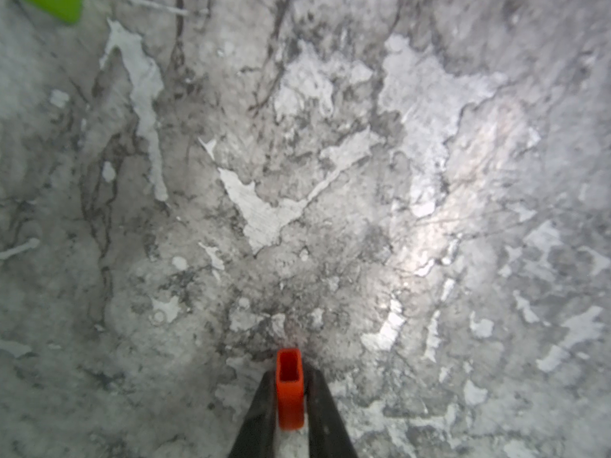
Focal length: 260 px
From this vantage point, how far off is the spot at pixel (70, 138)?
3 in
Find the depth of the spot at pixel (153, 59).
3 in
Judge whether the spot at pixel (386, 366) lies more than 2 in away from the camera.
Yes
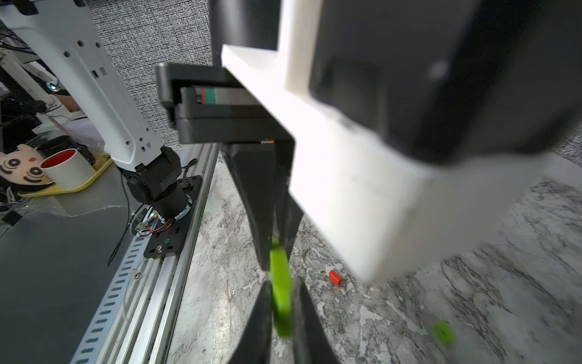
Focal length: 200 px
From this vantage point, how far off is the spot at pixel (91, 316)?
12 in
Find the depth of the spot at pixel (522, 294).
10 in
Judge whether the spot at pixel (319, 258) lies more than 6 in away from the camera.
Yes
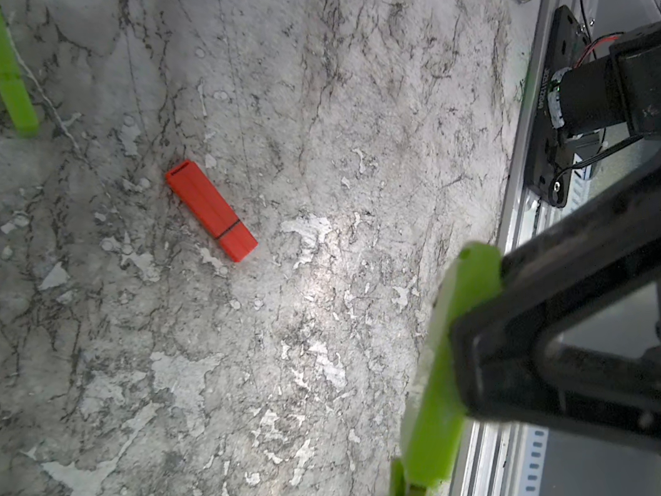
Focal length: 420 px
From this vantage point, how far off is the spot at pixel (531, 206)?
16 in
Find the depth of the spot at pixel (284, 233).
11 in
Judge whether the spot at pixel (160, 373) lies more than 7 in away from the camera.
Yes
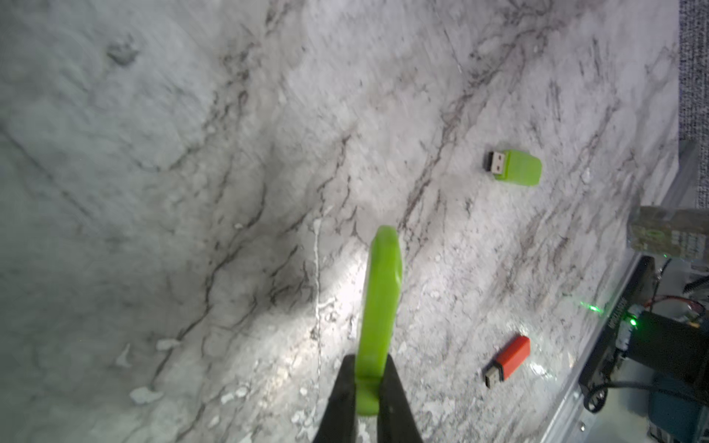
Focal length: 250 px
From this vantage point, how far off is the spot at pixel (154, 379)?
3 in
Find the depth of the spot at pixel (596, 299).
11 in
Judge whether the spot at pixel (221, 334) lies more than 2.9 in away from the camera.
Yes
